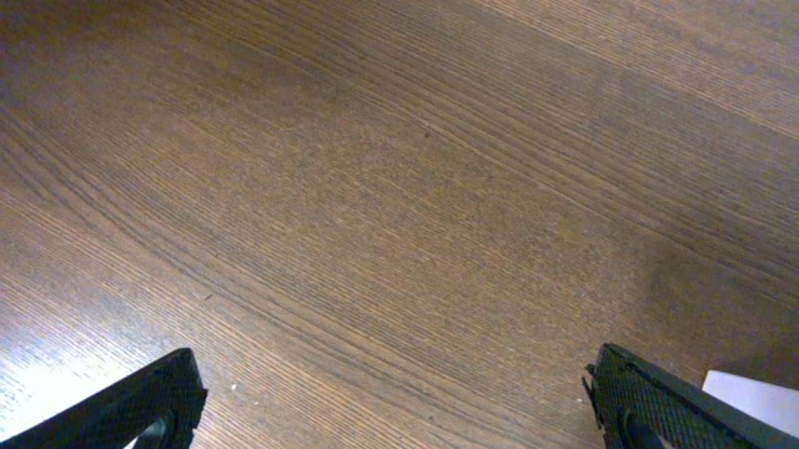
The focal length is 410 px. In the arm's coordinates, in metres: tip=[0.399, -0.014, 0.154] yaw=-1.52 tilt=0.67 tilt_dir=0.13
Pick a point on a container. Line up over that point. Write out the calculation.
Container: pixel (755, 398)
Going straight down, the gripper lands at: (414, 334)
Gap right in the picture ≈ 0.173 m
Gap up in the picture ≈ -0.027 m
Picture right, in the arm's axes = (cos(yaw), sin(yaw)) = (cos(-1.52), sin(-1.52)) = (0.051, -0.999)
Picture up, in the arm's axes = (-sin(yaw), cos(yaw)) = (0.999, 0.051)
Move = gap right × picture right + gap up × picture up = 0.173 × (0.051, -0.999) + (-0.027) × (0.999, 0.051) = (-0.018, -0.174) m
Goal = tip + move = (0.399, -0.014) + (-0.018, -0.174) = (0.381, -0.188) m
Distance to move = √((-0.018)² + (-0.174)²) = 0.175 m
Lined up before the move (within 0.02 m)? 0.175 ≥ 0.02, so no
